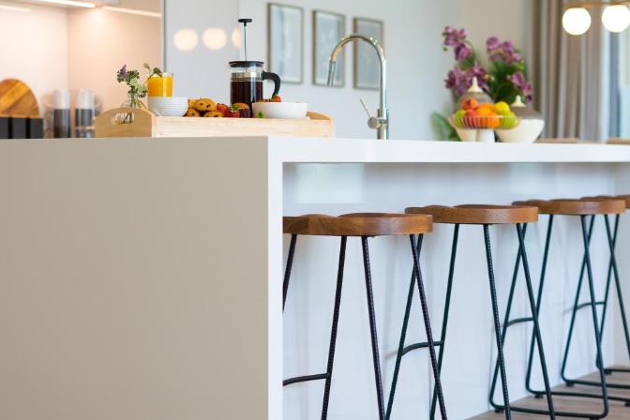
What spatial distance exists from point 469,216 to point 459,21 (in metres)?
6.74

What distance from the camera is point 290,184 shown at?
10.6ft

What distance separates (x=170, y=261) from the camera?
2805mm

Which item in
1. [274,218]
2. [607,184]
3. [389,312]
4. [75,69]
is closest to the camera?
[274,218]

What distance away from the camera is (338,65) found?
8.19m

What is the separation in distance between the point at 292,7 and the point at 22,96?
240 centimetres

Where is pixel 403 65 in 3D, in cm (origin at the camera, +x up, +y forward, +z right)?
(111, 901, 68)

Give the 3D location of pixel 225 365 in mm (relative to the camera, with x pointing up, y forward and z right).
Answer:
(-359, 2708, -207)

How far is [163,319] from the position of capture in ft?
9.25

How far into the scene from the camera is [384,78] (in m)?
3.66

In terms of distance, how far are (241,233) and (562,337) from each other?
241 cm

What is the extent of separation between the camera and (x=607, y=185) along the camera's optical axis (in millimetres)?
5079

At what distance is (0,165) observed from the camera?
121 inches

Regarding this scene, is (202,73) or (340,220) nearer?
(340,220)

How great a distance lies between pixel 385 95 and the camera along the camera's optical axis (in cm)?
370

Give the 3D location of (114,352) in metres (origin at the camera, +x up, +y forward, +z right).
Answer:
(-0.36, 2.91, -0.50)

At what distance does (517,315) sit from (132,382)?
76.3 inches

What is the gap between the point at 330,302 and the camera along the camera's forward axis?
336 cm

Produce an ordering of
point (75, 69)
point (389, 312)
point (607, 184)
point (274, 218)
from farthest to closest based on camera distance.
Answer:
point (75, 69) > point (607, 184) > point (389, 312) > point (274, 218)

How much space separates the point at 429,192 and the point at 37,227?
1.39 meters

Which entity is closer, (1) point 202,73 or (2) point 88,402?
(2) point 88,402

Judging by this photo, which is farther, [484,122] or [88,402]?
[484,122]

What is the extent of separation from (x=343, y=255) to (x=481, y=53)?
285 inches
